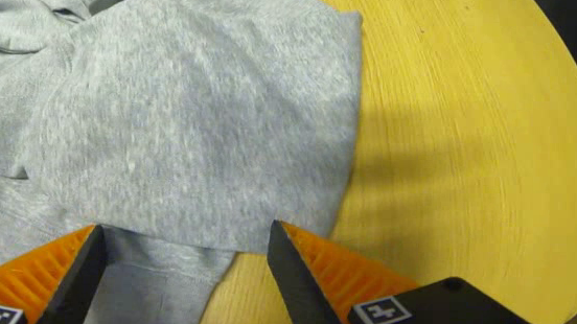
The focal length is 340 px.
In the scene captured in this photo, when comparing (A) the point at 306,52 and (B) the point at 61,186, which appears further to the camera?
(A) the point at 306,52

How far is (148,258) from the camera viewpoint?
5.90 inches

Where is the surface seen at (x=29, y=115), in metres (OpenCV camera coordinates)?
(-0.146, -0.024, 0.148)

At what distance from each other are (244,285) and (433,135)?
0.532 feet

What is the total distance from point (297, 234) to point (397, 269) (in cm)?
7.8

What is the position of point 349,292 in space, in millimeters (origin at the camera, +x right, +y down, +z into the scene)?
(24, 50, 106)

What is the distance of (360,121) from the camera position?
216 mm

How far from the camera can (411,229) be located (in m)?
0.190

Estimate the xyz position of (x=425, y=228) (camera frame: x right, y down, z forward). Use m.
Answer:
(0.087, 0.049, 0.192)

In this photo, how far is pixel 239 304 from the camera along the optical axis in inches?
6.18

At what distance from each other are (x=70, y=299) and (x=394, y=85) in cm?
24.0

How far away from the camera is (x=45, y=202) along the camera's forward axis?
0.150 m

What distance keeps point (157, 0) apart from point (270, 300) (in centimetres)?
20.3

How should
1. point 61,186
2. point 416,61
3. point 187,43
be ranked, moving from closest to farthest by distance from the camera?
point 61,186 < point 187,43 < point 416,61

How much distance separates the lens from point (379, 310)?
0.289ft

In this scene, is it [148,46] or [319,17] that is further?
[319,17]

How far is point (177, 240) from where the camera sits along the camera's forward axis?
0.151m

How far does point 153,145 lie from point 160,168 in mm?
13

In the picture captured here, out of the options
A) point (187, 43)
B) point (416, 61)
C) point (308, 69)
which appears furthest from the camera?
point (416, 61)

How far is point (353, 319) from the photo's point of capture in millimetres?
88

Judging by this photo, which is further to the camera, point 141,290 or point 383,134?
point 383,134

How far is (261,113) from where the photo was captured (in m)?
0.176

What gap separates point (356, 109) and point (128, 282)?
0.166m
